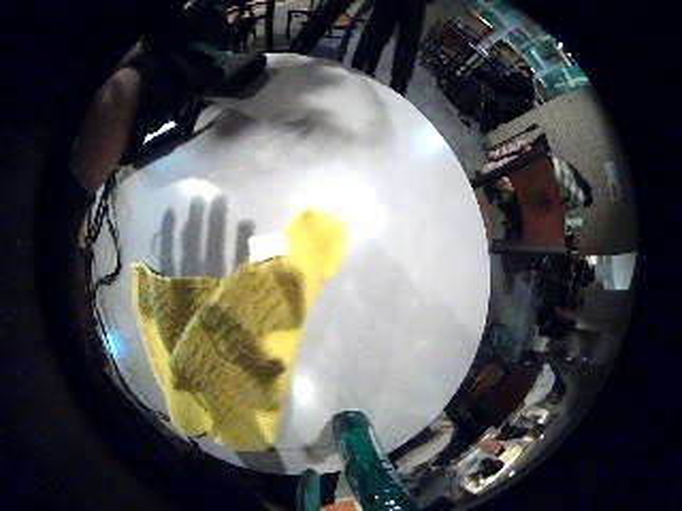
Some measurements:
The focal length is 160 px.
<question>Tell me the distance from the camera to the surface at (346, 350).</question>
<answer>It's roughly 0.134m from the lens.</answer>
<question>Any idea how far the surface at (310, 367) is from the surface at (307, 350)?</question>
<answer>About 0.020m.</answer>
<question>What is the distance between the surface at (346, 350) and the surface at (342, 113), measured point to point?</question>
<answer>It's about 0.246m.</answer>
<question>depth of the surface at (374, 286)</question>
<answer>It's 0.144m away.</answer>
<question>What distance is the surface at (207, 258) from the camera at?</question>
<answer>It's 0.124m away.</answer>
